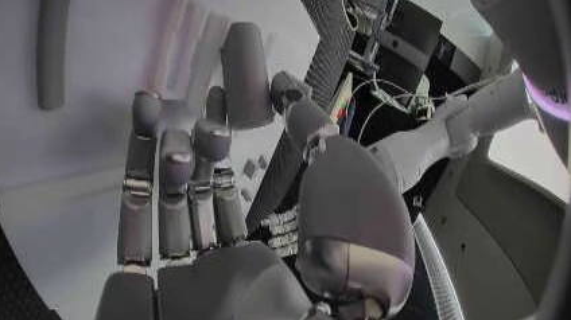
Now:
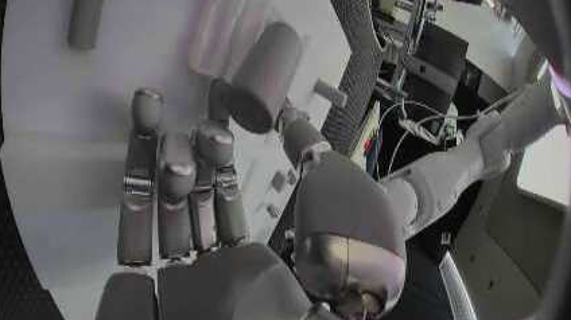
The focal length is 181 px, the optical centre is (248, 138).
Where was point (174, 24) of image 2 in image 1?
[137, 55]
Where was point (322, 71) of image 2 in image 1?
[289, 64]
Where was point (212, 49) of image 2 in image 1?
[175, 71]
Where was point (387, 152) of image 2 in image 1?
[360, 120]
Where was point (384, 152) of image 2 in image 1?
[358, 120]
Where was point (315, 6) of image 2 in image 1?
[281, 2]
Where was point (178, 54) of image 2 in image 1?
[144, 81]
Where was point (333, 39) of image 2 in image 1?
[300, 29]
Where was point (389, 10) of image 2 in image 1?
out of view
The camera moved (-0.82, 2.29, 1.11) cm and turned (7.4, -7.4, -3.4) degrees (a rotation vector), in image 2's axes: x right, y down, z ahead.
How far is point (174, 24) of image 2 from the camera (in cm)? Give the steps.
Same point in image 1: (137, 55)
Lens distortion: too large to triangulate
Depth by eye ≈ 9.4 cm
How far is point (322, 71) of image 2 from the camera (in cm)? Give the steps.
Same point in image 1: (289, 64)
Lens distortion: too large to triangulate
Depth by eye ≈ 22.5 cm
